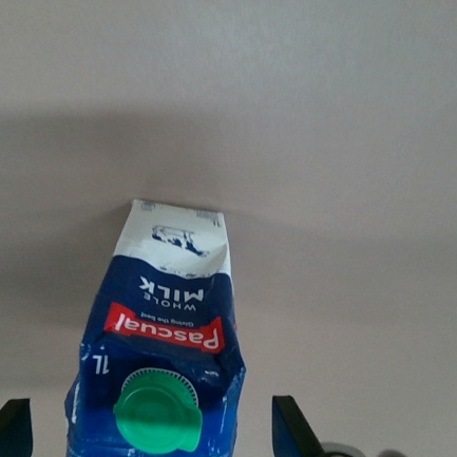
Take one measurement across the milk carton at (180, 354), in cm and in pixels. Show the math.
True size ≈ 6.8 cm
Edges: (81, 340), (243, 363)
Size in pixels = √((243 - 81)² + (363 - 340)²) = 164 px
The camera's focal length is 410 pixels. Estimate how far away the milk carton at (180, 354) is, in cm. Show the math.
Depth = focal length × true size / size in pixels = 410 × 6.8 / 164 = 17.0 cm
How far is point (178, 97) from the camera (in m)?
0.294
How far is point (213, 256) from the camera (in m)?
0.254
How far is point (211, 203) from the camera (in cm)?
32.4
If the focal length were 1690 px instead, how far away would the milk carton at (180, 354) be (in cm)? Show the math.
Depth = focal length × true size / size in pixels = 1690 × 6.8 / 164 = 70.1 cm
